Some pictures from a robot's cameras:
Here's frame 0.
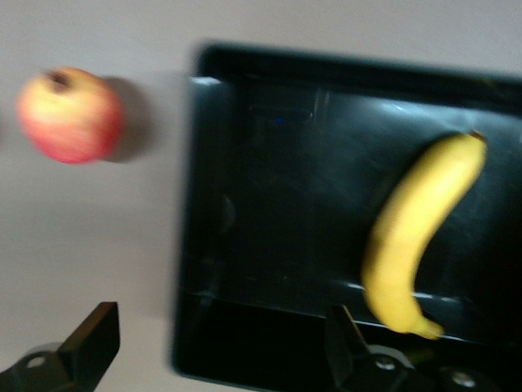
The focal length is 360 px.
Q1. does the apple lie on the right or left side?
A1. Left

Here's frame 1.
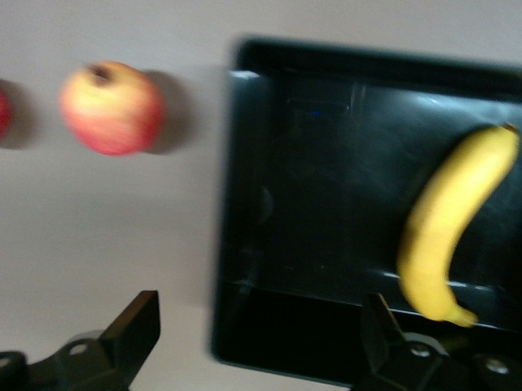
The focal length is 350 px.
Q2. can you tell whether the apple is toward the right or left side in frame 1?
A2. Left

